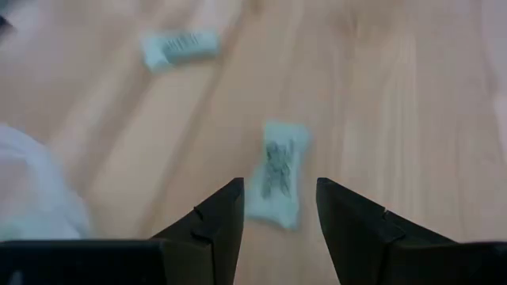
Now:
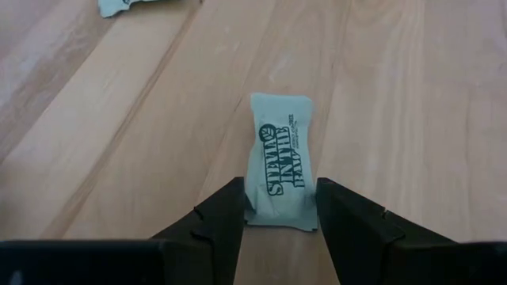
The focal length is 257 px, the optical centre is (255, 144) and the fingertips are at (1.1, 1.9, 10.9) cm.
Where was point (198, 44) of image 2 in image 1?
[230, 89]
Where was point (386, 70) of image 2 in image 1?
[387, 109]
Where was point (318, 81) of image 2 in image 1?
[330, 118]
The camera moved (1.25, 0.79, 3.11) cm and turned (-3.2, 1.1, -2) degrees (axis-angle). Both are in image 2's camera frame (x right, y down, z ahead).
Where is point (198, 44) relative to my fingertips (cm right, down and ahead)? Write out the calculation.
Same point in image 1: (230, 89)
Lens distortion: small
With the camera's turn undone = (230, 89) rotated by (3.2, -1.1, 2) degrees = (227, 73)
Parallax in x = 227 - 198 = 29 px
Pixels from centre = 227 - 255 = -28 px
Depth = (focal length · move right - pixels from centre · move ahead) / parallax = (257 · 1.25 - (-28) · 3.11) / 29 = (321.25 - (-87.08)) / 29 = 408.33 / 29 = 14.1 cm
Right of the camera = (x - centre x) · depth / focal length = (198 - 255) · 14.1 / 257 = -3.1 cm
Down from the camera = (y - centre y) · depth / focal length = (44 - 144) · 14.1 / 257 = -5.5 cm
Offset = (right, down, depth) - fingertips = (-3.1, -5.5, 14.1) - (1.1, 1.9, 10.9) = (-4.2, -7.4, 3.2) cm
If I closed now, would that point be between the fingertips? no
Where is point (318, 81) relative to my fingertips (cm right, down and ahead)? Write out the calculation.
Same point in image 1: (330, 118)
Lens distortion: small
With the camera's turn undone = (330, 118) rotated by (3.2, -1.1, 2) degrees = (326, 106)
Parallax in y = 106 - 81 = 25 px
Pixels from centre = 106 - 144 = -38 px
Depth = (focal length · move down - pixels from centre · move ahead) / parallax = (257 · 0.79 - (-38) · 3.11) / 25 = (203.03 - (-118.18)) / 25 = 321.21 / 25 = 12.8 cm
Right of the camera = (x - centre x) · depth / focal length = (318 - 255) · 12.8 / 257 = 3.1 cm
Down from the camera = (y - centre y) · depth / focal length = (81 - 144) · 12.8 / 257 = -3.1 cm
Offset = (right, down, depth) - fingertips = (3.1, -3.1, 12.8) - (1.1, 1.9, 10.9) = (2.0, -5.0, 1.9) cm
If I closed now, would that point be between the fingertips? no
